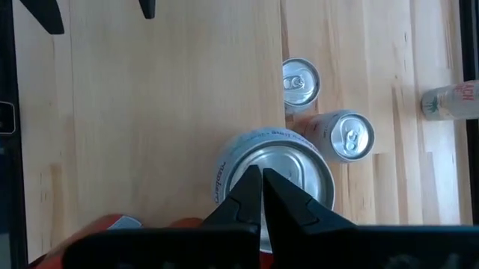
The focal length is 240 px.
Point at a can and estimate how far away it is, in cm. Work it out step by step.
Location: (301, 81)
Edges: (300, 58), (303, 111)
Apparent size = sqrt((303 - 300)^2 + (111 - 58)^2) = 53 px
Real size ≈ 5.9 cm
Depth = focal length * real size / apparent size = 240 * 5.9 / 53 = 26.7 cm
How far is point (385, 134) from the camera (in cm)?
41.1
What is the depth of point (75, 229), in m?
0.35
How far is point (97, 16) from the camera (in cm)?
22.0
